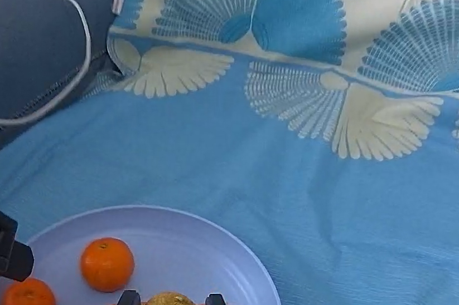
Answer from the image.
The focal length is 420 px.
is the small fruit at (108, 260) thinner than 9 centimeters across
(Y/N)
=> Y
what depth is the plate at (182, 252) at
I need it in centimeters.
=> 31 centimeters
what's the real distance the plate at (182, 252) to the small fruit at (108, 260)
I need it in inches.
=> 2 inches
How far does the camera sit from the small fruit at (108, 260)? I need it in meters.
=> 0.28 meters
